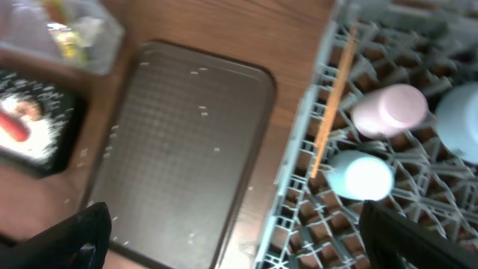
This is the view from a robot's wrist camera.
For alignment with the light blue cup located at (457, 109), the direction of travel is right.
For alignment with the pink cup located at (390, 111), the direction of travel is right.
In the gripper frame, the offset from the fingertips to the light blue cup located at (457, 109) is 29.2 cm to the right, 3.2 cm down and 23.4 cm forward.
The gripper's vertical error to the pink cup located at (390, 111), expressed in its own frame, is 3.1 cm down.
